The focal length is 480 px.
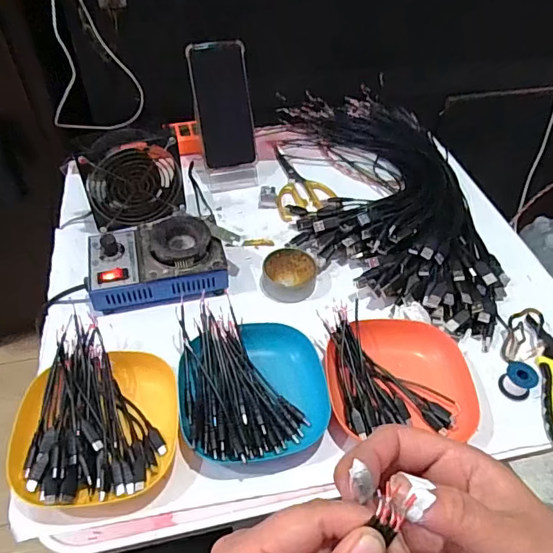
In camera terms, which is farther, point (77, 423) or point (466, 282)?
point (466, 282)

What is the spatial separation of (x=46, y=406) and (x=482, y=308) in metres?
0.450

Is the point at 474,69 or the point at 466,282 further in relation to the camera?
the point at 474,69

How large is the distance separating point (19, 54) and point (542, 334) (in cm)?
75.0

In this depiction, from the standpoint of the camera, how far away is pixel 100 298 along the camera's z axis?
51.4 cm

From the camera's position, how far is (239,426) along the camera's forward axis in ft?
1.415

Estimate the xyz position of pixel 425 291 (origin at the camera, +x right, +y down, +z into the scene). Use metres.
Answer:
(0.162, 0.016, 0.521)

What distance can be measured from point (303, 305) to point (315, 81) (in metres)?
0.416

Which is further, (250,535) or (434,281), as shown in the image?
(434,281)

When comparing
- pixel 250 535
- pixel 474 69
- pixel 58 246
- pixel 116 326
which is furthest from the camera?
pixel 474 69

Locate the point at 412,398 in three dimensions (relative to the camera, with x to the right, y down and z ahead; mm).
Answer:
(132, 119, 465)

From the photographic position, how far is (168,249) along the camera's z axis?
531 millimetres

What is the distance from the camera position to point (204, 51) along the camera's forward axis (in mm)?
636

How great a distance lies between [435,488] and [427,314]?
319 millimetres

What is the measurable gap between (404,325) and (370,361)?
0.060m

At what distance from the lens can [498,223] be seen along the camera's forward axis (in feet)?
2.139

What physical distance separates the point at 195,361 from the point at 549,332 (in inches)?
15.62

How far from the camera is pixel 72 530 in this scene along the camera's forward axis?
38.3cm

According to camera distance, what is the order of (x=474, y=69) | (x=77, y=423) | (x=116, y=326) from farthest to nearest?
(x=474, y=69)
(x=116, y=326)
(x=77, y=423)

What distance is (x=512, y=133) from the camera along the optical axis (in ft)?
3.849

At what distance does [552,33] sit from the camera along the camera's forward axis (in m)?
0.762

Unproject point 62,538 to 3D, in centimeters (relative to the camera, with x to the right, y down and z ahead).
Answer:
(-17.2, 21.0, 38.2)

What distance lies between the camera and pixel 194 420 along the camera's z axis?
16.89 inches
